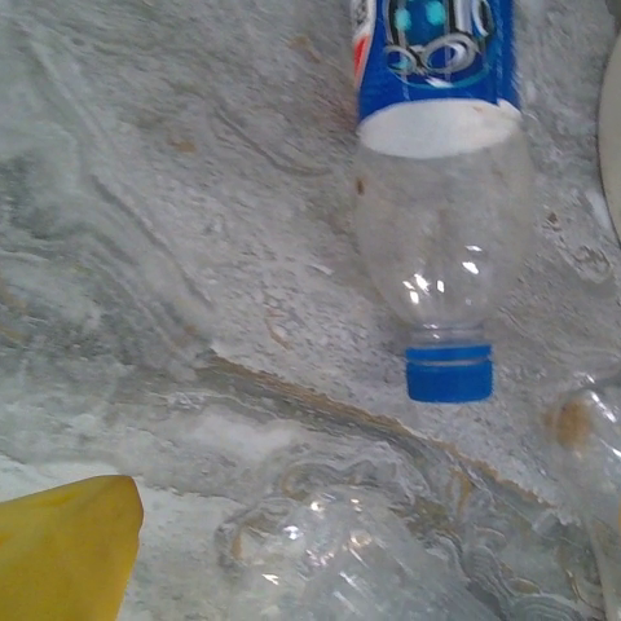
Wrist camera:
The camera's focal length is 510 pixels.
fingertips to the blue-capped bottle along approach axis: 3.6 inches
end effector lateral offset to the blue-capped bottle: right 0.8 inches
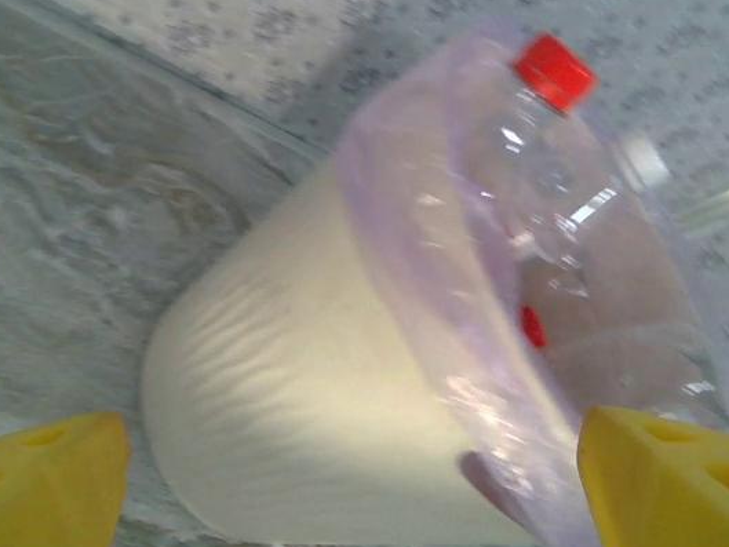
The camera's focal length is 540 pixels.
fingertips to the bin at (x=295, y=387) along approach axis: 5.1 inches
end effector lateral offset to the bin at (x=295, y=387): left 1.0 inches
